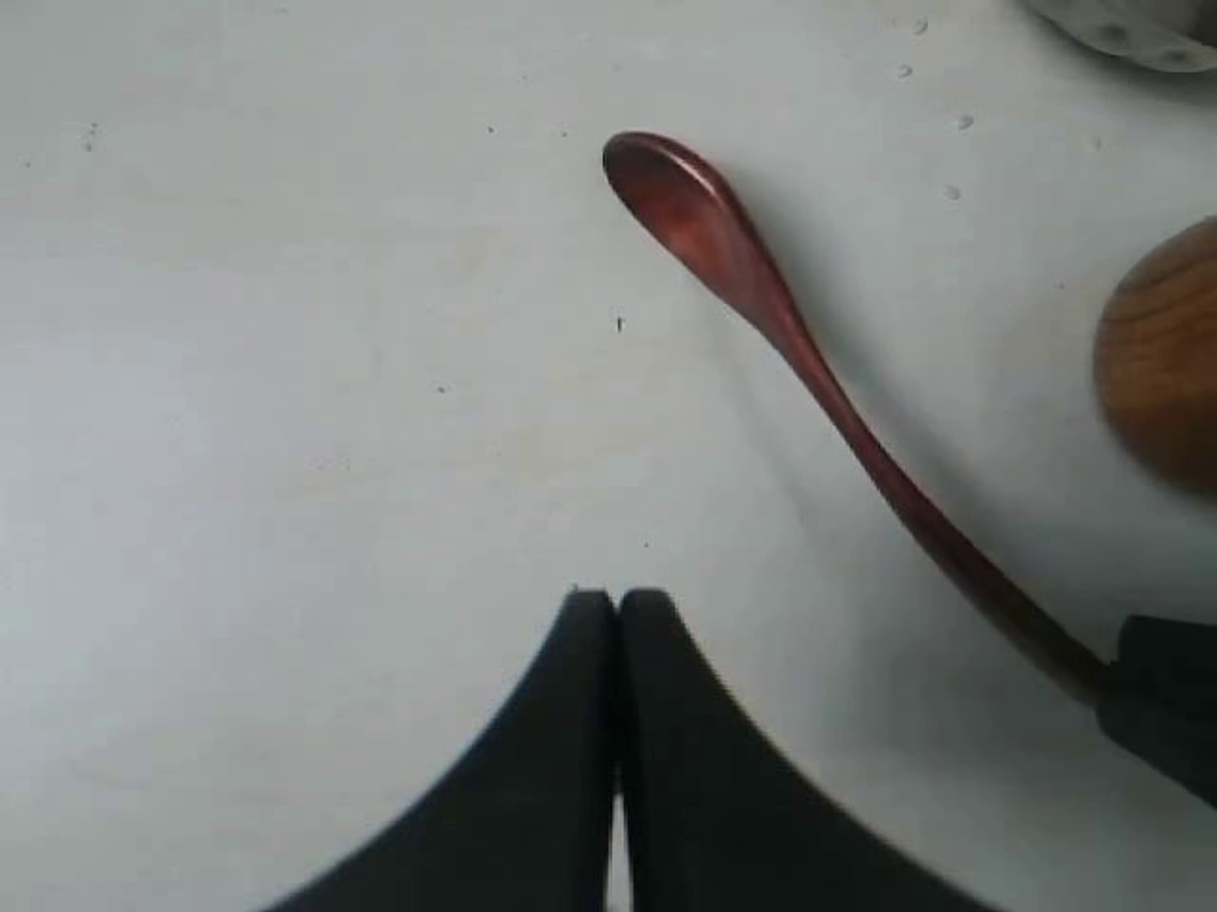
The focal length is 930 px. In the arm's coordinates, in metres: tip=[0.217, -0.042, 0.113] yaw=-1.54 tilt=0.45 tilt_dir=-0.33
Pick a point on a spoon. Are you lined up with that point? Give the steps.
Spoon: at (761, 285)
Where the gripper would land: (533, 566)
Gap right in the image ≈ 0.056 m
Gap up in the image ≈ 0.071 m
Image right, in the arm's axes = (cos(yaw), sin(yaw)) = (cos(-1.54), sin(-1.54)) = (0.031, -1.000)
Image up, in the arm's axes = (-sin(yaw), cos(yaw)) = (1.000, 0.031)
Move = gap right * image right + gap up * image up = 0.056 * (0.031, -1.000) + 0.071 * (1.000, 0.031) = (0.073, -0.054) m
New position = tip + move = (0.217, -0.042) + (0.073, -0.054) = (0.290, -0.096) m
Distance to move = sqrt(0.073^2 + (-0.054)^2) = 0.091 m
Lined up (within 0.02 m)? 0.091 >= 0.02, so no
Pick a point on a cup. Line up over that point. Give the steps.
Cup: at (1164, 350)
Where the gripper would land: (533, 566)
Gap right in the image ≈ 0.137 m
Gap up in the image ≈ 0.052 m
Image right, in the arm's axes = (cos(yaw), sin(yaw)) = (cos(-1.54), sin(-1.54)) = (0.031, -1.000)
Image up, in the arm's axes = (-sin(yaw), cos(yaw)) = (1.000, 0.031)
Move = gap right * image right + gap up * image up = 0.137 * (0.031, -1.000) + 0.052 * (1.000, 0.031) = (0.056, -0.135) m
New position = tip + move = (0.217, -0.042) + (0.056, -0.135) = (0.273, -0.177) m
Distance to move = sqrt(0.056^2 + (-0.135)^2) = 0.146 m
Already lined up (within 0.02 m)? 0.146 >= 0.02, so no
